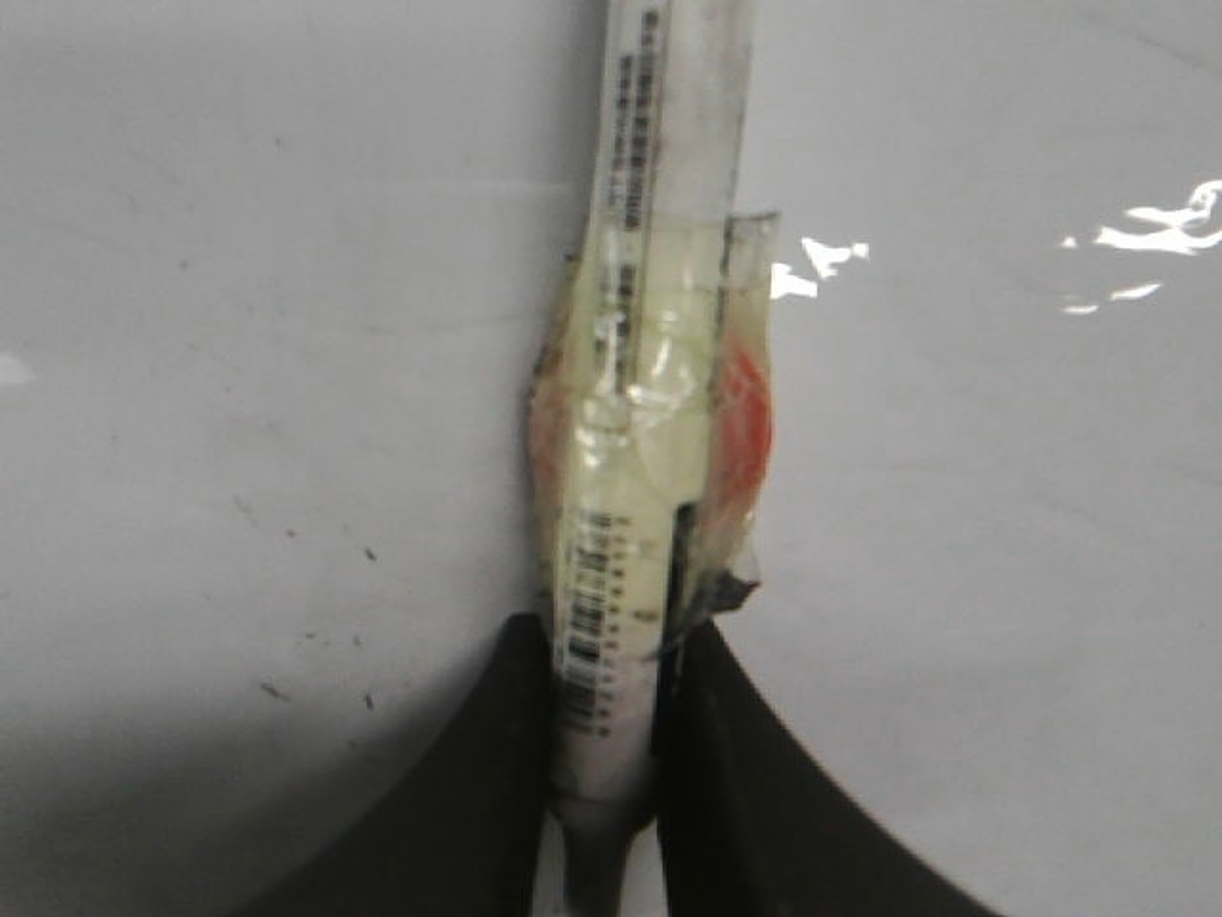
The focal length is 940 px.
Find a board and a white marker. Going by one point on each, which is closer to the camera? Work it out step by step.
Board: pixel (247, 289), depth ~ 11.4 cm
White marker: pixel (652, 381), depth ~ 8.8 cm
Depths: 8.8 < 11.4
Closer to the camera: white marker
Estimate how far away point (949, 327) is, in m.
0.12
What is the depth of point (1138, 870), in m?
0.15
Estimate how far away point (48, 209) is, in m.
0.11
